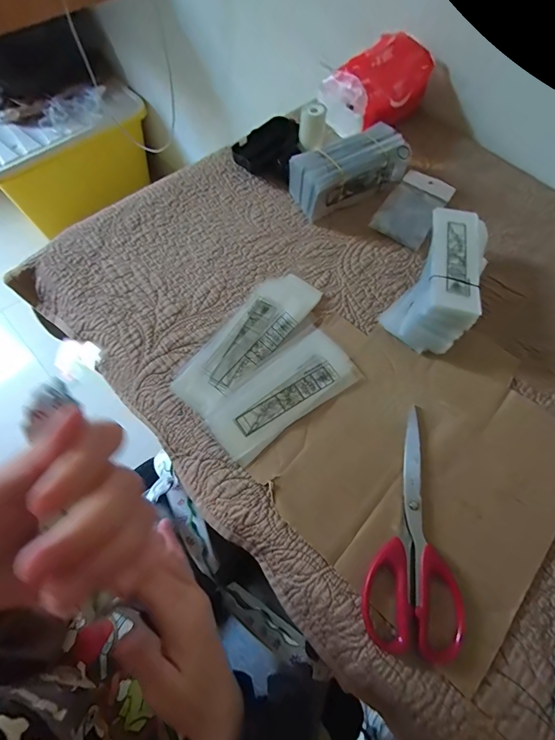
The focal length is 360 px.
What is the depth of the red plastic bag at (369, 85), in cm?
51.9
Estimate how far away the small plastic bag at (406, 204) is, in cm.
48.0
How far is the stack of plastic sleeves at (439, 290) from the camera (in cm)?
40.4
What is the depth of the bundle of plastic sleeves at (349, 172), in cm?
47.3
